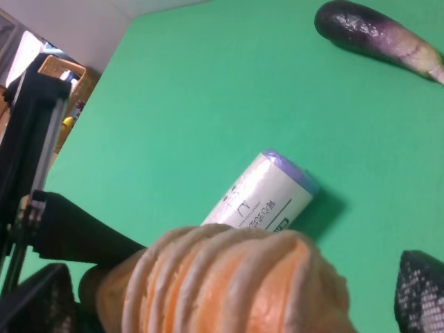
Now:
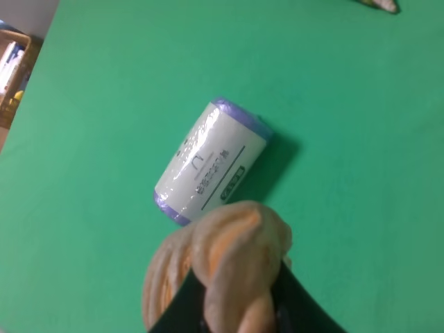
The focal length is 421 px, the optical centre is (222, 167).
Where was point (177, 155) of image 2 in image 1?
[224, 200]
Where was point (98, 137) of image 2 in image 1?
[144, 172]
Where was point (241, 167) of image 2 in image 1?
[285, 219]
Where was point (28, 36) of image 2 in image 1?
[83, 67]
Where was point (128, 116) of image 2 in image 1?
[175, 154]
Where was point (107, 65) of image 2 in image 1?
[159, 104]
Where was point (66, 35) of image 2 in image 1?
[123, 72]
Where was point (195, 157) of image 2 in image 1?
[242, 204]
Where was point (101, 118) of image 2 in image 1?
[149, 153]
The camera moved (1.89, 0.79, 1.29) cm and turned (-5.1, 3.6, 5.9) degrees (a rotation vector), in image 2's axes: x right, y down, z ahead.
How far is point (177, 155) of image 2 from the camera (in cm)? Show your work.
Match in image 1: (224, 200)
Lens distortion: small
Without the rotation = (224, 200) rotated by (5.1, -3.6, -5.9) degrees = (199, 164)
Shift in x = 199 - 177 = 22 px
Pixels from centre = 199 - 222 = -23 px
Depth = (focal length · move right - pixels from centre · move ahead) / shift = (421 · 1.89 - (-23) · 1.29) / 22 = (795.69 - (-29.67)) / 22 = 825.36 / 22 = 37.5 cm
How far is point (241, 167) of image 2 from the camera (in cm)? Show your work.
Match in image 1: (285, 219)
Lens distortion: small
Without the rotation = (285, 219) rotated by (5.1, -3.6, -5.9) degrees = (261, 176)
Shift in x = 261 - 241 = 20 px
Pixels from centre = 261 - 222 = 39 px
Depth = (focal length · move right - pixels from centre · move ahead) / shift = (421 · 1.89 - 39 · 1.29) / 20 = (795.69 - 50.31) / 20 = 745.38 / 20 = 37.3 cm
